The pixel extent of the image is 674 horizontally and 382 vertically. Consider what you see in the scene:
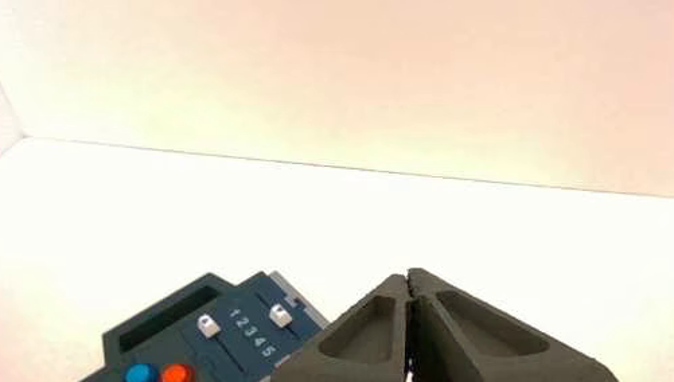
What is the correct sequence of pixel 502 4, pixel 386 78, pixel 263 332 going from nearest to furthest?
pixel 263 332 < pixel 502 4 < pixel 386 78

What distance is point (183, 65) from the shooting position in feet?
2.74

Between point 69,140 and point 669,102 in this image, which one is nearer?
point 669,102

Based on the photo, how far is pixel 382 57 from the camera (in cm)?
73.4

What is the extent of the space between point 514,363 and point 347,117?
73.7 cm

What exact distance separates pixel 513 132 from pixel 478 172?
8.4 centimetres

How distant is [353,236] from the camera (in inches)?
29.40

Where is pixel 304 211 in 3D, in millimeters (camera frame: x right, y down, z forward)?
(-43, 29, 797)

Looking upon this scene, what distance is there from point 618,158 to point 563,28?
0.645 feet

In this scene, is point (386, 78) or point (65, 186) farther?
point (65, 186)

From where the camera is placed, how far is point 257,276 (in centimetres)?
60.2

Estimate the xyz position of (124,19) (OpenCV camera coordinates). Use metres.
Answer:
(-0.294, -0.239, 0.814)

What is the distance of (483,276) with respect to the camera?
2.184 feet

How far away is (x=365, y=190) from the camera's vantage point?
81.7cm

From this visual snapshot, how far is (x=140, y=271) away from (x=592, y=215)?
58.4 centimetres

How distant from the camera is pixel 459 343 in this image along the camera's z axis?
0.09 meters

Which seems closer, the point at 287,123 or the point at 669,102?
the point at 669,102

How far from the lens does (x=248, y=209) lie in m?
0.81

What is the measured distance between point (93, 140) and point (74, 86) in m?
0.10

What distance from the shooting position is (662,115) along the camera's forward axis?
67.1 centimetres

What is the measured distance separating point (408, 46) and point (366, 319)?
0.65 meters

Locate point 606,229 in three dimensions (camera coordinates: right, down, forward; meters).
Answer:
(0.341, 0.049, 0.701)

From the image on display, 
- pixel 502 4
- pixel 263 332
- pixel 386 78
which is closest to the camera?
pixel 263 332
